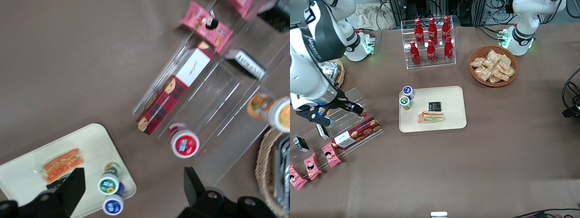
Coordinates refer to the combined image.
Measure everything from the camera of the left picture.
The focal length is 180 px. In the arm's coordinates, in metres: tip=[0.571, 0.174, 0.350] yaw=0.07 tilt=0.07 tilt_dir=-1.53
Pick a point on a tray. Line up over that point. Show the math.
Tray: at (90, 141)
Where the gripper would land: (143, 108)
Offset right in the picture ≈ -0.164 m
Offset up in the picture ≈ -0.108 m
Picture right, in the arm's axes = (cos(yaw), sin(yaw)) = (cos(0.07), sin(0.07)) = (0.998, 0.070)
Picture up, in the arm's axes = (-sin(yaw), cos(yaw)) = (-0.070, 0.998)
Move = offset right · picture right + offset up · picture up = -0.164 · (0.998, 0.070) + (-0.108) · (-0.070, 0.998) = (-0.156, -0.119) m
New position = tip + move = (0.571, 0.174) + (-0.156, -0.119) = (0.415, 0.055) m
Distance to move = √((-0.156)² + (-0.119)²) = 0.196 m
Lined up already (within 0.02 m)? 0.196 ≥ 0.02, so no
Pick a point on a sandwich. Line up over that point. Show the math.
Sandwich: at (62, 164)
Where the gripper would land: (143, 108)
Offset right in the picture ≈ -0.226 m
Offset up in the picture ≈ -0.151 m
Picture right, in the arm's axes = (cos(yaw), sin(yaw)) = (cos(0.07), sin(0.07)) = (0.998, 0.070)
Picture up, in the arm's axes = (-sin(yaw), cos(yaw)) = (-0.070, 0.998)
Move = offset right · picture right + offset up · picture up = -0.226 · (0.998, 0.070) + (-0.151) · (-0.070, 0.998) = (-0.215, -0.167) m
New position = tip + move = (0.571, 0.174) + (-0.215, -0.167) = (0.356, 0.007) m
Distance to move = √((-0.215)² + (-0.167)²) = 0.272 m
Lined up already (within 0.02 m)? 0.272 ≥ 0.02, so no
